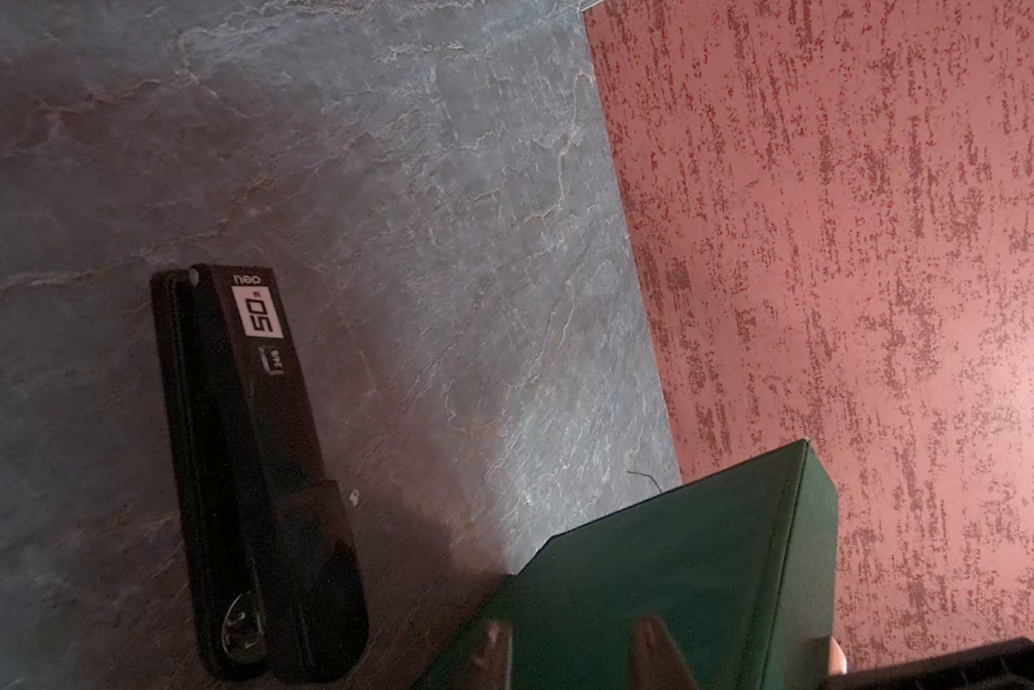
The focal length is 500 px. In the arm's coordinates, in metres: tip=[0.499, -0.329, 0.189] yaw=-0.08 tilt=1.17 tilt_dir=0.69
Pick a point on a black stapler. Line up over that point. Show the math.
Black stapler: pixel (275, 579)
Going straight down, the gripper lands at: (158, 569)
Error right in the picture ≈ 0.016 m
Error up in the picture ≈ -0.002 m
Picture right, in the arm's axes = (cos(yaw), sin(yaw)) = (cos(-0.08), sin(-0.08)) = (0.997, -0.080)
Picture up, in the arm's axes = (-sin(yaw), cos(yaw)) = (0.080, 0.997)
Move = error right × picture right + error up × picture up = 0.016 × (0.997, -0.080) + (-0.002) × (0.080, 0.997) = (0.016, -0.003) m
Target = tip + move = (0.499, -0.329) + (0.016, -0.003) = (0.515, -0.332) m
Distance to move = √(0.016² + (-0.003)²) = 0.016 m
Lined up to begin with (within 0.02 m)? 0.016 < 0.02, so yes
